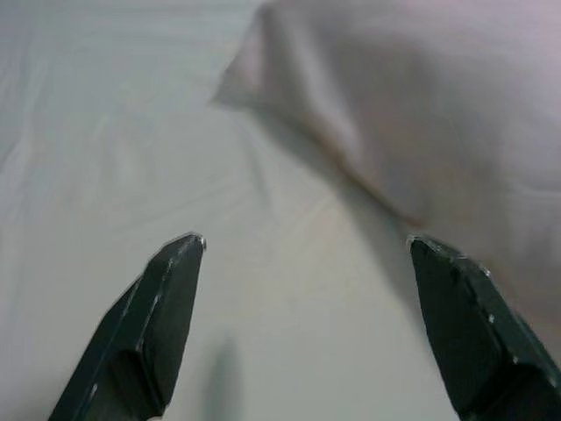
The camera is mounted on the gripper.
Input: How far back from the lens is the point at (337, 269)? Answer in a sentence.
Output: Measured from the camera, the point at (337, 269) is 26.5 cm away.
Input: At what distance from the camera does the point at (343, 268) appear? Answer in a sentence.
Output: The point at (343, 268) has a depth from the camera of 26.5 cm.
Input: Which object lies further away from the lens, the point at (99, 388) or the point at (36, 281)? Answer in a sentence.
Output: Checking the point at (99, 388) against the point at (36, 281), the farther from the camera turns out to be the point at (36, 281).
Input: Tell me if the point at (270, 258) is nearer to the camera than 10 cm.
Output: no
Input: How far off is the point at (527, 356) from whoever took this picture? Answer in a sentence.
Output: In this image, the depth of the point at (527, 356) is roughly 6.4 cm.
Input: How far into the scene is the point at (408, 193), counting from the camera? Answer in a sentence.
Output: The distance between the lens and the point at (408, 193) is 28.6 cm.
